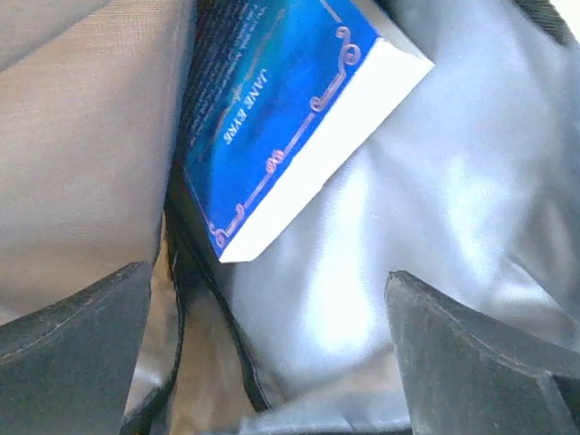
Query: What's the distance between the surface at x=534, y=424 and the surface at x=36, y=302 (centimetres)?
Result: 16.2 cm.
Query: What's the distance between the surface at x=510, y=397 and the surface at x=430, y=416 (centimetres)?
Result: 3.9 cm.
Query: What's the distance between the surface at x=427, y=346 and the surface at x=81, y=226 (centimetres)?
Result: 13.3 cm.
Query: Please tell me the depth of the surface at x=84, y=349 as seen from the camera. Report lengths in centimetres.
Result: 9.9 cm.
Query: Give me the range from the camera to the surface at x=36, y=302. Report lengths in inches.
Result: 6.4 in.
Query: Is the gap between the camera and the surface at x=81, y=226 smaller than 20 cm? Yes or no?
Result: Yes.
